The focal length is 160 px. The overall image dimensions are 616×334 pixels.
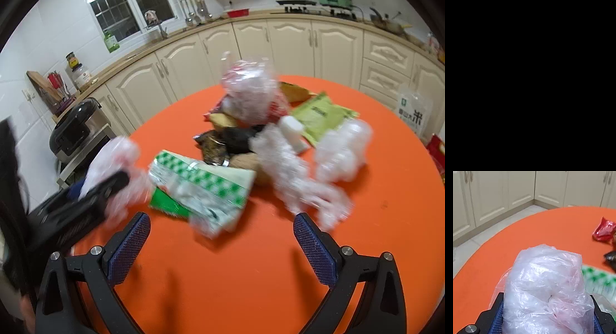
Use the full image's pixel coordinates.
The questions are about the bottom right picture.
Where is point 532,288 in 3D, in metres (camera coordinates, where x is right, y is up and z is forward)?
(-0.002, -0.024, 0.106)

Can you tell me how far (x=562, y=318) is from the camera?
0.305 ft

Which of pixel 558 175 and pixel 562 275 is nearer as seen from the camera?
pixel 562 275

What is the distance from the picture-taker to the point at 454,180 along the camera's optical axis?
1091mm

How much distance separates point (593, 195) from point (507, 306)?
1.669 metres

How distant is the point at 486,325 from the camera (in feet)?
0.265

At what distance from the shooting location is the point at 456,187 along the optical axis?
44.98 inches

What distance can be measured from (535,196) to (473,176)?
3.182ft

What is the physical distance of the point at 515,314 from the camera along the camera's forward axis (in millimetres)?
97

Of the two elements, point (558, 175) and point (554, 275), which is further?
point (558, 175)

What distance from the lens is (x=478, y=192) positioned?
4.410ft

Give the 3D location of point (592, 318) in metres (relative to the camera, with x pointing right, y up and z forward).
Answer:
(0.036, -0.042, 0.093)

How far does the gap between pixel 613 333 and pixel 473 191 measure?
146.4 cm

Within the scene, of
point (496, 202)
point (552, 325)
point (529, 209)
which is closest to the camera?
point (552, 325)

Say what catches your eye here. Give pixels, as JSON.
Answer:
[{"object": "red wrapper", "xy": [604, 231]}, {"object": "round orange table", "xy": [483, 272]}, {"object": "crumpled clear plastic bag", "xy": [545, 309]}]

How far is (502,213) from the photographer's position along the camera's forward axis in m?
1.689

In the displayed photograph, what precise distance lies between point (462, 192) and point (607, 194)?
132.0 centimetres

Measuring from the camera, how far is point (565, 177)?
1.624m
